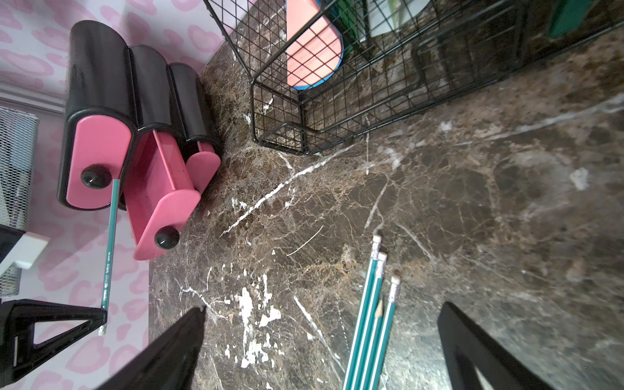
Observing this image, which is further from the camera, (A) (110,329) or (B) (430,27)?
(A) (110,329)

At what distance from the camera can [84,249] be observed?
56.5cm

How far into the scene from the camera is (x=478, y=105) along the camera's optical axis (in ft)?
0.511

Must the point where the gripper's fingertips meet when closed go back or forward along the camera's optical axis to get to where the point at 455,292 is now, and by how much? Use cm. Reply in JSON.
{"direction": "forward", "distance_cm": 6.3}

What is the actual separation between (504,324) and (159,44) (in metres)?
0.645

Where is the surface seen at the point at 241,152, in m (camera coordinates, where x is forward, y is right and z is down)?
(0.349, -0.107, -0.064)

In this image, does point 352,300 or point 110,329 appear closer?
point 352,300

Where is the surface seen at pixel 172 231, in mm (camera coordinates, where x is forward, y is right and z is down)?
(314, -196, 48)

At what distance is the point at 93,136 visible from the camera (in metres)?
0.269

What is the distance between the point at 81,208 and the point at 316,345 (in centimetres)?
39.5

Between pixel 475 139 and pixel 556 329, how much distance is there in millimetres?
116

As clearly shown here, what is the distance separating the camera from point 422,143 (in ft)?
0.585

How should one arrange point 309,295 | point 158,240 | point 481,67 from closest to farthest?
point 481,67, point 309,295, point 158,240

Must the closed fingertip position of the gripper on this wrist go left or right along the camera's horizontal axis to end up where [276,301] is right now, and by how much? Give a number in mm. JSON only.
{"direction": "left", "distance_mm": 47}

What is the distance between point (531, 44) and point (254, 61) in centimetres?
32.2

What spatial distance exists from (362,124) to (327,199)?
7.9cm

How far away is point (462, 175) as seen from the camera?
0.160 m

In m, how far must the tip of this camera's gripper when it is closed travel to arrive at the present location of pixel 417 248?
0.116

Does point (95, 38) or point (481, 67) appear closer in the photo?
point (481, 67)

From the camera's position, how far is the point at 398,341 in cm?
18.1

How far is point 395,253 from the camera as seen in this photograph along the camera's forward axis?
186 mm

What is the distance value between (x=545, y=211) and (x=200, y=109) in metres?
0.441

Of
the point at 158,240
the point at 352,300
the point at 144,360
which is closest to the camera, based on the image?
the point at 144,360

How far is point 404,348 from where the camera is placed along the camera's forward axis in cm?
17.8

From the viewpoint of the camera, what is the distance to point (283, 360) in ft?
0.865

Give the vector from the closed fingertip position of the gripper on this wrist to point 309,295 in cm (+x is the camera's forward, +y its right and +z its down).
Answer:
(14.9, -0.4, 5.3)

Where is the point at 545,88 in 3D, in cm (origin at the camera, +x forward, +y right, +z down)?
(13.5, 14.6, -6.2)
